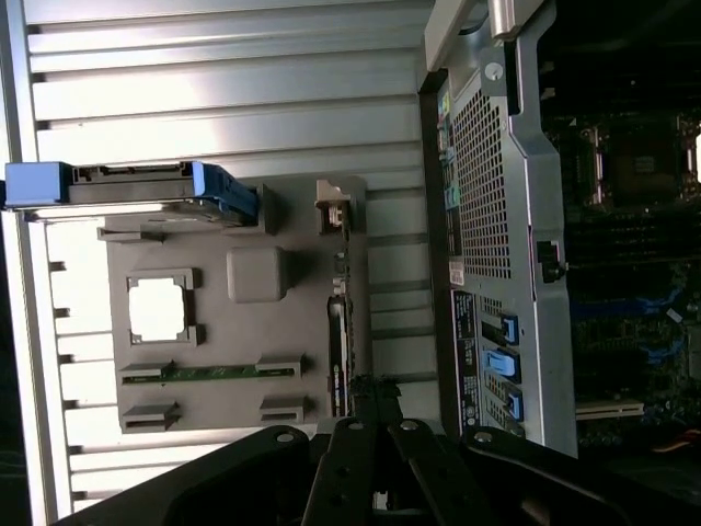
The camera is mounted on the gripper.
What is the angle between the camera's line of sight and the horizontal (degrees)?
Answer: about 88°
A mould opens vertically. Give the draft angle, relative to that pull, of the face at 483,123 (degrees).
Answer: about 3°
